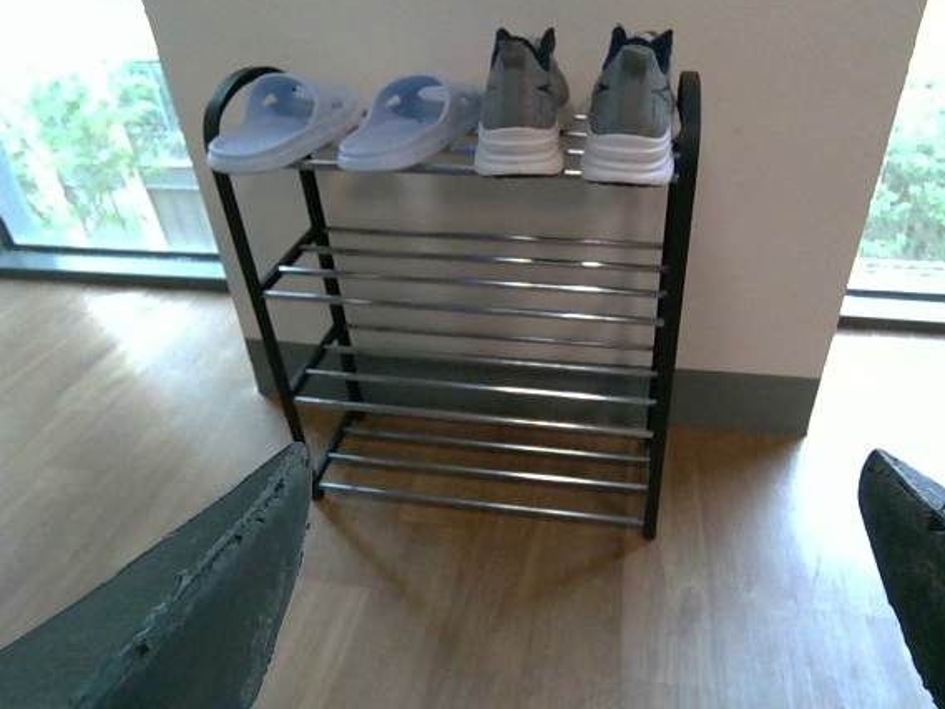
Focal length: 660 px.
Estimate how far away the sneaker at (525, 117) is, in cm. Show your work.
Actual size ≈ 11.7 cm
Edges: (518, 172), (535, 42)
Size in pixels = √((535 - 518)² + (172 - 42)²) = 131 px
Distance = focal length × actual size / size in pixels = 660 × 11.7 / 131 = 58.9 cm
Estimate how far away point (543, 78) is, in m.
0.580
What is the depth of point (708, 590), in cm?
83.0
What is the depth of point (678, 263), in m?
0.643
